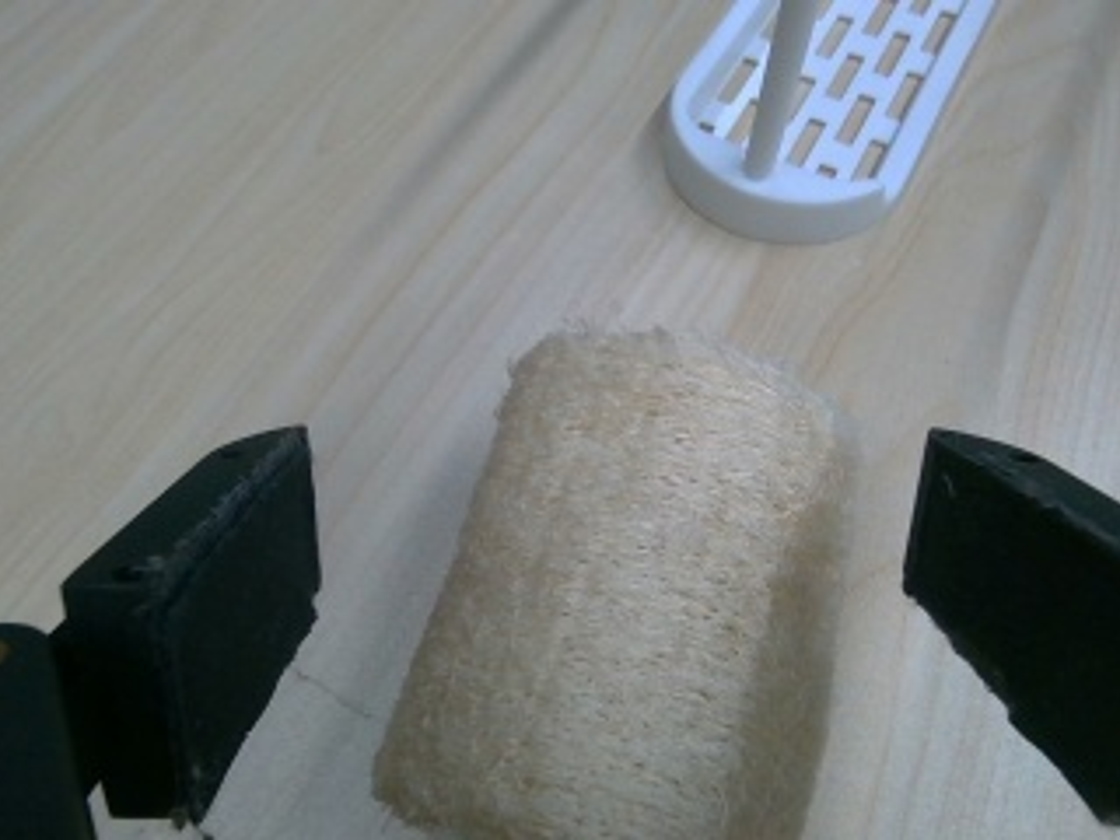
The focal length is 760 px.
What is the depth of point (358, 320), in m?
0.195
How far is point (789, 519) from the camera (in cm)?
10.9
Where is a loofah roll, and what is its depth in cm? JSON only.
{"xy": [610, 712], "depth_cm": 9.2}
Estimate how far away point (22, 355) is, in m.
0.196
